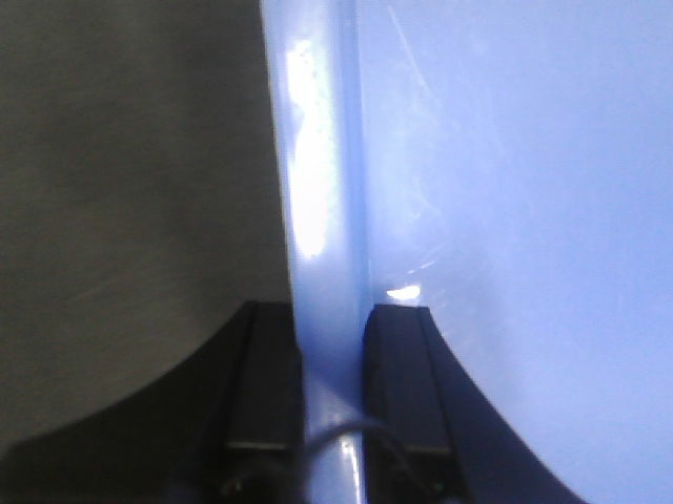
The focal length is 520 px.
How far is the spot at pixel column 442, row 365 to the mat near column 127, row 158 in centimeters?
25.7
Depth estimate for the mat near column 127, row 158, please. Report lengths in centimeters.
30.0
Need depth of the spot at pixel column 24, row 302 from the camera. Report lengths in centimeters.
29.4
